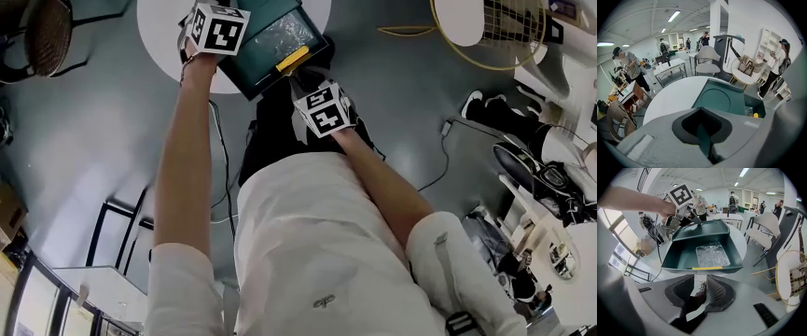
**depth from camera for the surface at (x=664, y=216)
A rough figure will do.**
5 inches

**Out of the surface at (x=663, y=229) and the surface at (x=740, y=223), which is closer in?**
The surface at (x=740, y=223)

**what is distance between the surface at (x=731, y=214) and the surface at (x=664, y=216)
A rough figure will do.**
59 inches

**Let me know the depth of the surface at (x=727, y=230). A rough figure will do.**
7 inches

